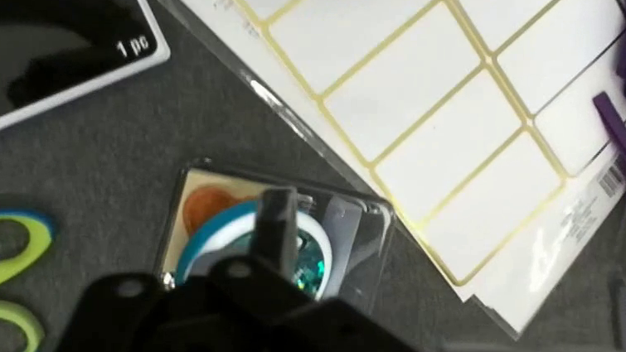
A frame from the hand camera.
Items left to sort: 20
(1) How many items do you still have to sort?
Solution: I have 20 items left to sort.
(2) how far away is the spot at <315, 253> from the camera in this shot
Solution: About 30.0 cm.
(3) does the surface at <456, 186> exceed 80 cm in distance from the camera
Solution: No.
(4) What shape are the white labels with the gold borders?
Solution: They are rectangles with rounded corners.
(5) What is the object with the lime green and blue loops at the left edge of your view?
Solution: A pair of scissors
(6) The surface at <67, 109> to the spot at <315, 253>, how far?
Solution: About 13.9 cm.
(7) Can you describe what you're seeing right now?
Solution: I'm looking down at a dark grey surface with a sheet of white gold-edged labels, a clear plastic package holding a round glittery item, green scissor handles and a black item with a white border, with my dark gripper at the bottom.
